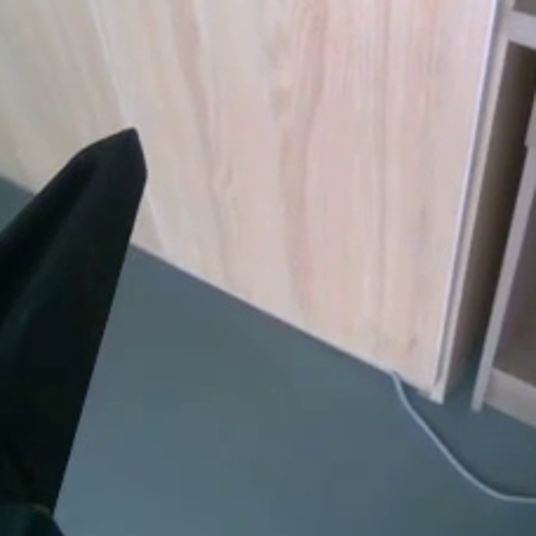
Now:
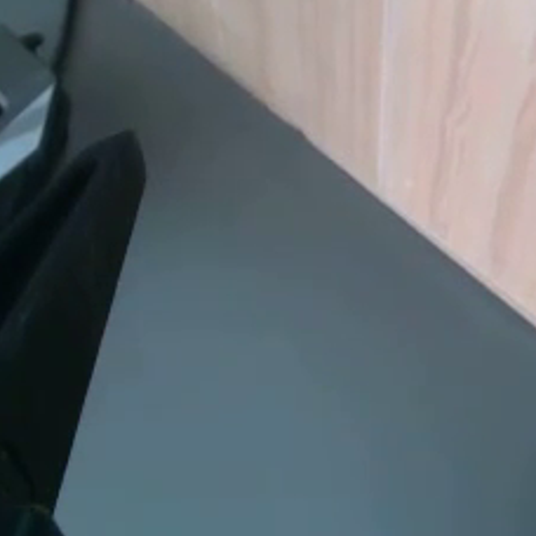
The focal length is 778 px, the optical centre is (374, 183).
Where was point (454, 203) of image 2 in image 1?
[248, 262]
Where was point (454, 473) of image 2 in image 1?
out of view
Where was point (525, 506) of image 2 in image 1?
out of view
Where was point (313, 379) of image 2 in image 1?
[141, 489]
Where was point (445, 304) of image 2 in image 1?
[267, 364]
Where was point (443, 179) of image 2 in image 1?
[229, 241]
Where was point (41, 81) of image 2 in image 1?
out of view
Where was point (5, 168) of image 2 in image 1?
out of view
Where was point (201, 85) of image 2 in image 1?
out of view
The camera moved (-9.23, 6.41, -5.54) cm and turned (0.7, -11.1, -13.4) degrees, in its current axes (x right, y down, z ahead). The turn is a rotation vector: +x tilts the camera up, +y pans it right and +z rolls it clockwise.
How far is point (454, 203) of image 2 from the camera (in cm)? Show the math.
Match in image 1: (248, 262)
Lens distortion: small
Corrected for the turn = (248, 262) rotated by (-0.7, 11.1, 13.4) degrees = (383, 257)
Shift in x = 383 - 454 = -71 px
Pixels from centre = 383 - 374 = 9 px
Depth = (focal length × move right - pixels from centre × move ahead) / shift = (778 × (-9.23) - 9 × (-5.54)) / (-71) = (-7180.94 - (-49.86)) / (-71) = -7131.08 / (-71) = 100.4 cm
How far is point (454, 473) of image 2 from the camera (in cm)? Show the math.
Match in image 1: out of view, so can't triangulate
Estimated depth ≈ 93.2 cm
